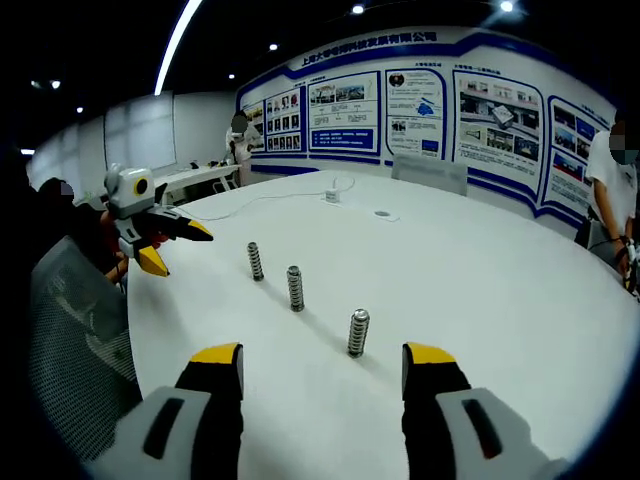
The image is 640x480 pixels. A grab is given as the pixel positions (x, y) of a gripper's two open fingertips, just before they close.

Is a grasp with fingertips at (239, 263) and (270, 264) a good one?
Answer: Yes

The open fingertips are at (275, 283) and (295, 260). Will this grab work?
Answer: No

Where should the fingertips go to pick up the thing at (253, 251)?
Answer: [[244, 271], [264, 255]]

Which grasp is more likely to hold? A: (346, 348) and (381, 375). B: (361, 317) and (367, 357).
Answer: B

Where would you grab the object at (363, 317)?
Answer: [[343, 325], [374, 348]]

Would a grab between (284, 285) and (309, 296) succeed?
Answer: Yes

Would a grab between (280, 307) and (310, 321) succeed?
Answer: No

